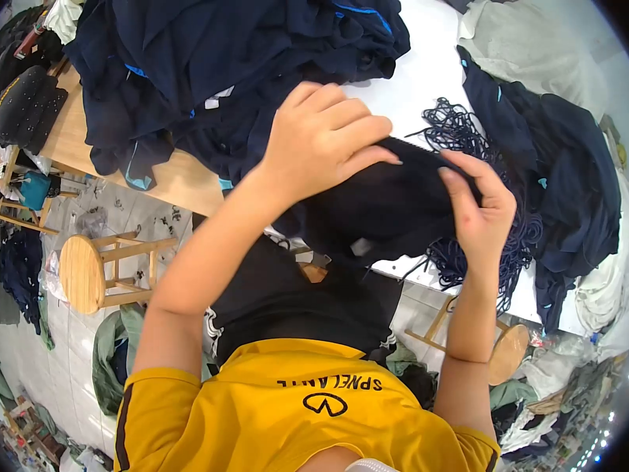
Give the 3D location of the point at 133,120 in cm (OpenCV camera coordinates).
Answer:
(-35.1, -22.8, 33.8)

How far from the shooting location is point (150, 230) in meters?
1.138

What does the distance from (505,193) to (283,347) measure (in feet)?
1.166

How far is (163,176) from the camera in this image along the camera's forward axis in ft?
1.451

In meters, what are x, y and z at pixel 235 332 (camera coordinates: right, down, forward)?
(-0.145, 0.182, 0.412)

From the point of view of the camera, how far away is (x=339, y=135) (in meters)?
0.169

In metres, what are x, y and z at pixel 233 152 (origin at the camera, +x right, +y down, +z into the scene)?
(-0.143, -0.150, 0.400)

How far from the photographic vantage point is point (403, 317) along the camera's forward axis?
1291 mm

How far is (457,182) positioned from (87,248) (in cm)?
97.3

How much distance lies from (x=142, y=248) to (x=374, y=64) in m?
1.091

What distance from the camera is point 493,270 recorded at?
20.5 cm

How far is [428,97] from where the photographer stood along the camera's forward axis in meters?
0.508

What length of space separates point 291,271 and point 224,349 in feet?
0.803

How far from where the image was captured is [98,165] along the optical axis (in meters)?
0.383

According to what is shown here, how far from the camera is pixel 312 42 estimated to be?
13.08 inches

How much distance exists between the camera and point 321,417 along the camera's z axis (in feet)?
0.670

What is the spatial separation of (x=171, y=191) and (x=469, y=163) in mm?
520
